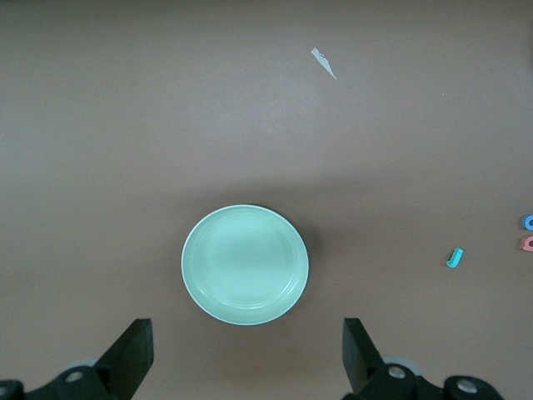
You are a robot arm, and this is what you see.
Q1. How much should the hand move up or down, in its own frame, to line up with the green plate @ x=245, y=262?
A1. down: 6.3 centimetres

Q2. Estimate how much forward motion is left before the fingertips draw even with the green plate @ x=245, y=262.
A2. 35.3 centimetres

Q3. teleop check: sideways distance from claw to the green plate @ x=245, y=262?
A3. left: 2.9 centimetres

